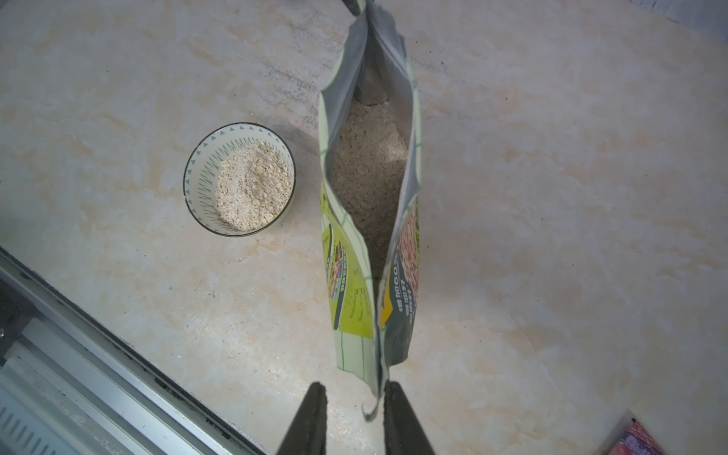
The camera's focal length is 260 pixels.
Estimate the distance from the camera to point (145, 31).
[a] 62.4cm [b] 36.1cm

b

I need to know if point (527, 210) is closer than 20cm to the camera.
[a] No [b] Yes

a

Of point (606, 198) and point (106, 94), which sits deeper in the scene?
[a] point (106, 94) [b] point (606, 198)

a

Depth check: which is nearer the camera, point (69, 144) or point (314, 324)?
[a] point (314, 324) [b] point (69, 144)

a

